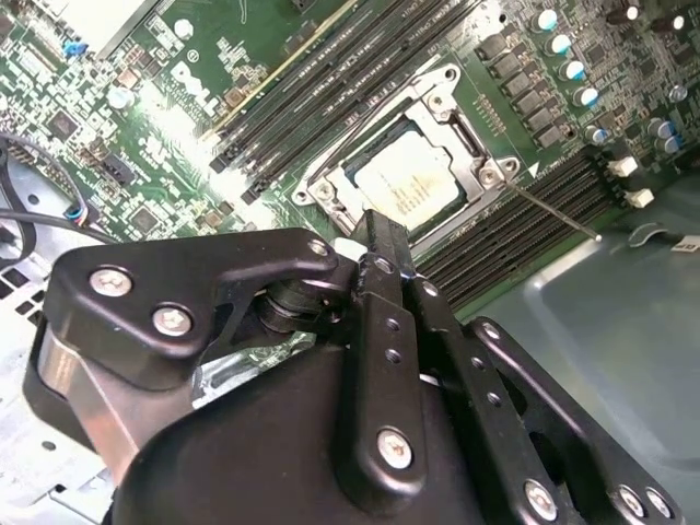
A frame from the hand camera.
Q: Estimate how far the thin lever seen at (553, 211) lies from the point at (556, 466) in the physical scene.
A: Just about 16.4 centimeters.
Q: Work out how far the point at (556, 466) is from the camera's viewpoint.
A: That's 10.0 centimeters.
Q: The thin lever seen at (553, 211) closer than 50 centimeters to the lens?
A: Yes.
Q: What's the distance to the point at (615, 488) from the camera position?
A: 8.4 centimeters or so.
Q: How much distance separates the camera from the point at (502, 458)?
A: It's roughly 7.2 centimeters from the lens.
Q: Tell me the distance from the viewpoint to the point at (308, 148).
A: 21.6 centimeters from the camera.
